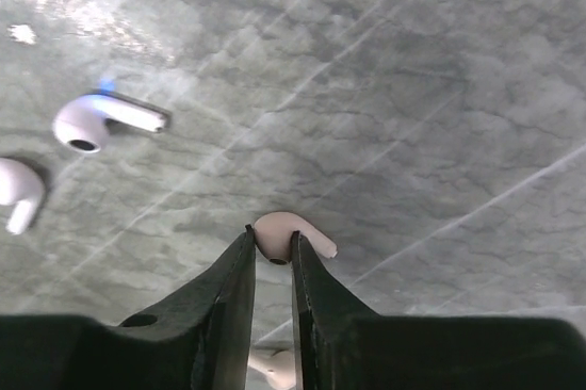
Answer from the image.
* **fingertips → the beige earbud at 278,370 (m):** 0.064
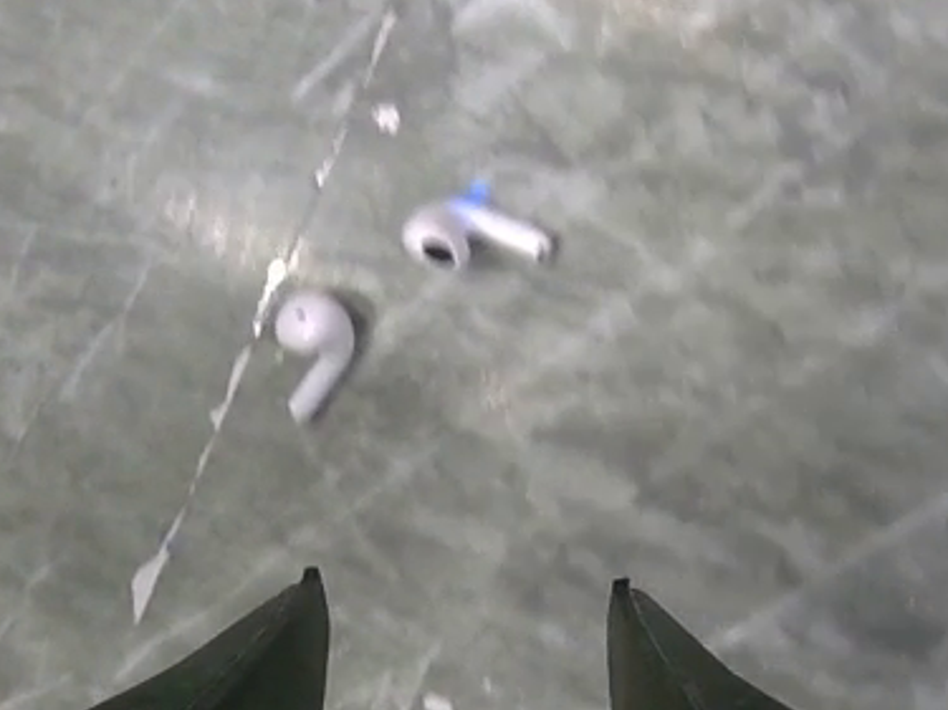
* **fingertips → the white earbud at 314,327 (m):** 0.100
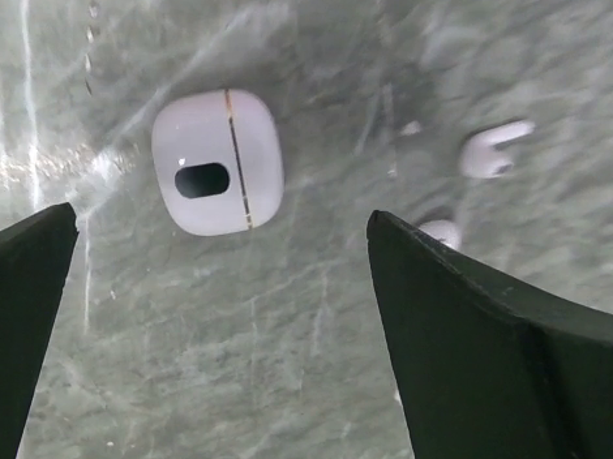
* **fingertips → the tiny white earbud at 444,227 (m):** 0.108
